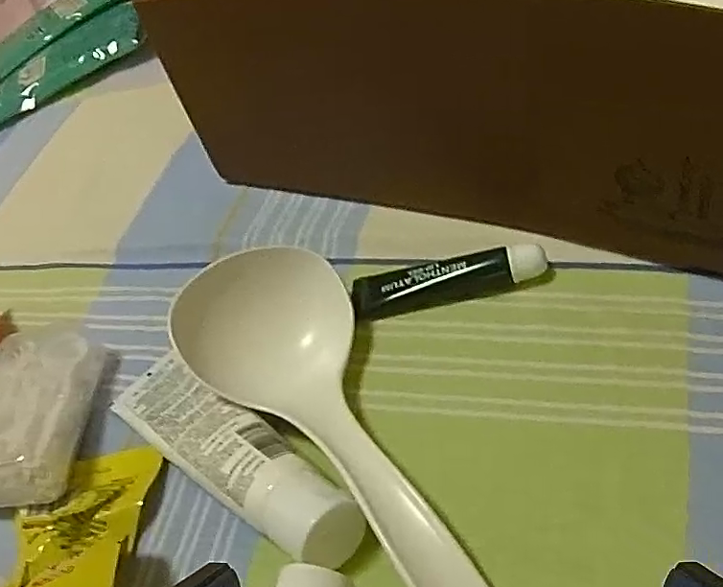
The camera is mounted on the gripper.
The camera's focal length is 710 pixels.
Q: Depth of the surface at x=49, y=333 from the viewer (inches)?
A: 12.7
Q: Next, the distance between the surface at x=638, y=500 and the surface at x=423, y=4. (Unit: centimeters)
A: 18.4
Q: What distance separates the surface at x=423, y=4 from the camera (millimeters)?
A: 236
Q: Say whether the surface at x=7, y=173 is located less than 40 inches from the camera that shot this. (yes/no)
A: yes
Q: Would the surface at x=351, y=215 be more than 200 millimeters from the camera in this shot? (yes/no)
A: yes
